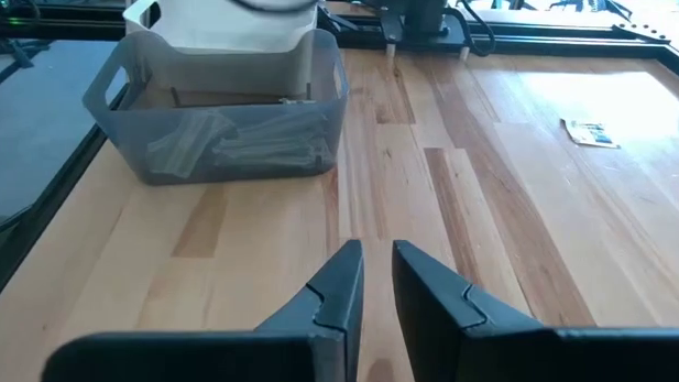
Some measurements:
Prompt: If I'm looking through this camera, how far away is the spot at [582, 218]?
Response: 30.3cm

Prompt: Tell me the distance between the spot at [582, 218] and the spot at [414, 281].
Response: 29.5cm

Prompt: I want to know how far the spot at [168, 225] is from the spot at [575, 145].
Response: 40.3cm

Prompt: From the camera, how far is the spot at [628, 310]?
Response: 24.4cm

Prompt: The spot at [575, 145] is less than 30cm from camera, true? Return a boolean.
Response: False

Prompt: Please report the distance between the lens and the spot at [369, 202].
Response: 30.7cm

